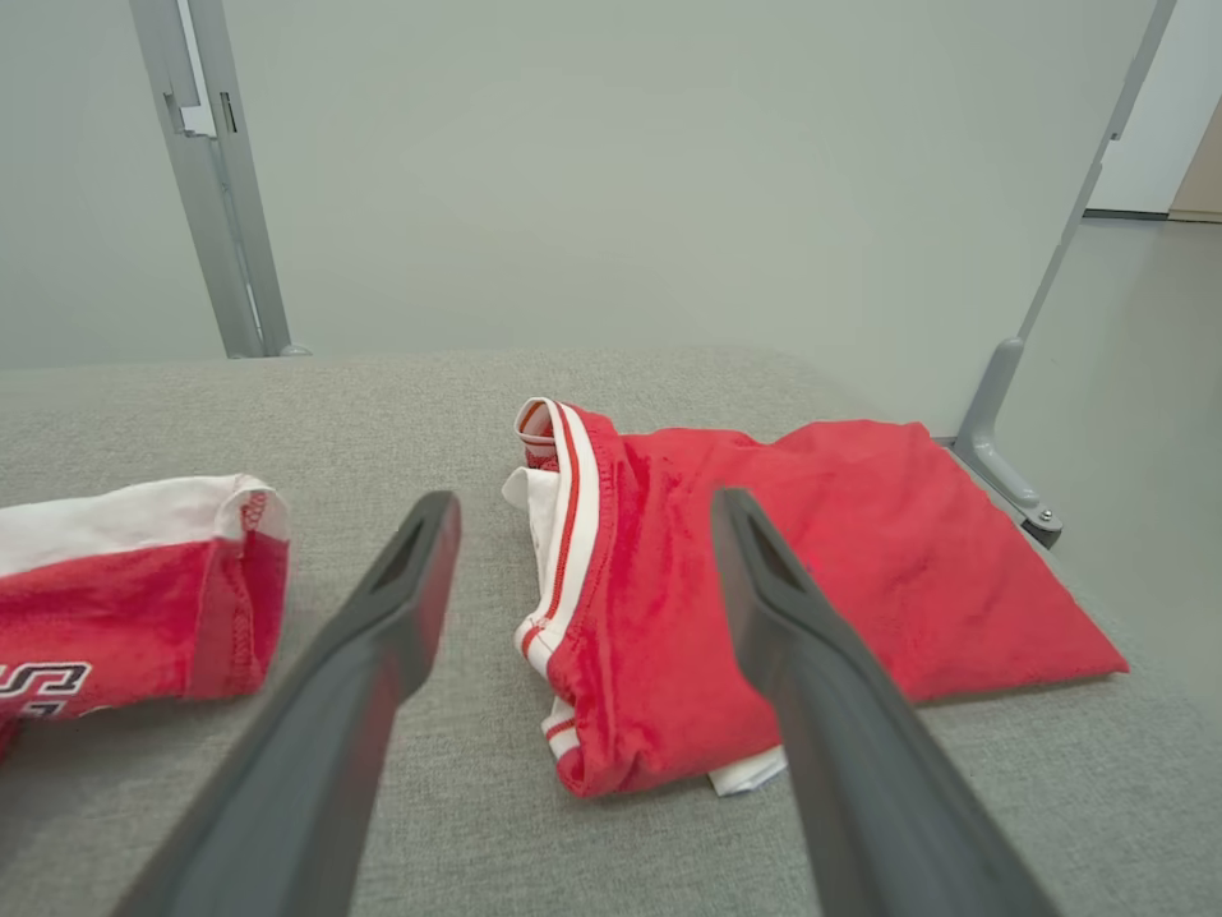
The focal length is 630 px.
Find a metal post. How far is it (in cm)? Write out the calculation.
Pixel: (212, 179)
Opposite edges: (178, 183), (253, 168)
Span in the image = √((253 - 178)² + (183 - 168)²) = 76 px
Physical span ≈ 7.5 cm
Depth = focal length × physical span / span in the image = 630 × 7.5 / 76 = 62.2 cm
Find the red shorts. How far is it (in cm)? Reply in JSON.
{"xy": [1, 639], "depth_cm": 16.7}
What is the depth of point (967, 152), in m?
0.703
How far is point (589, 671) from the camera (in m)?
0.189
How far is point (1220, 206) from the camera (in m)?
3.079
